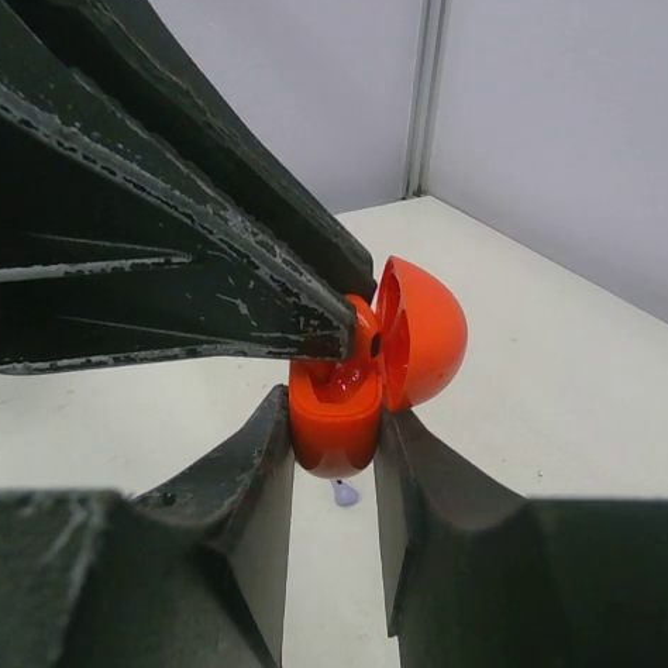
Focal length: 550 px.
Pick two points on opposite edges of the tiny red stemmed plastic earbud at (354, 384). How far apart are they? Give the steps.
True span ≈ 4.8 cm
Edge pixels: (293, 447), (447, 290)
Apparent span = sqrt((447 - 293)^2 + (447 - 290)^2) = 220 px
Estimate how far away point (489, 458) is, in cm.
42.4
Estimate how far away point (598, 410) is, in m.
0.474
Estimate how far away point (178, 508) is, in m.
0.071
